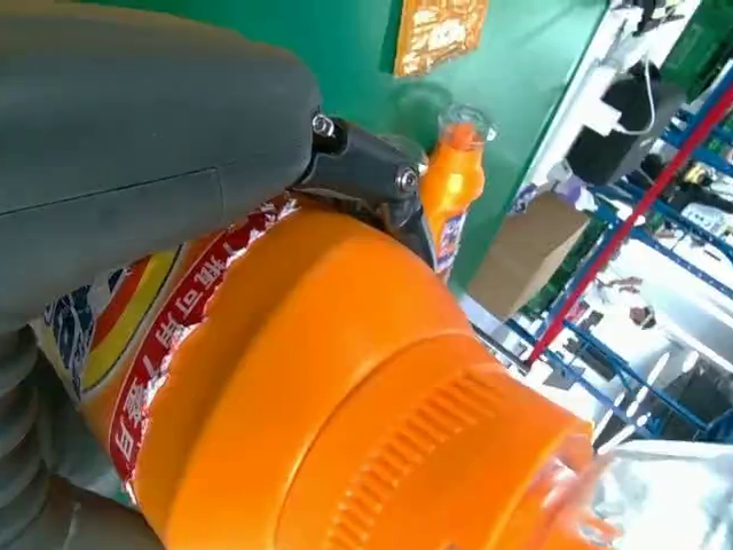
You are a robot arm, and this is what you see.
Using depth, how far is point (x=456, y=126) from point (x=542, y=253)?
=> roughly 43.9cm
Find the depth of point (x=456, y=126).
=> roughly 47.8cm
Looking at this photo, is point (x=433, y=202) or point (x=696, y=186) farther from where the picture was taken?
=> point (x=696, y=186)
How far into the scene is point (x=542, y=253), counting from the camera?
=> roughly 84.5cm
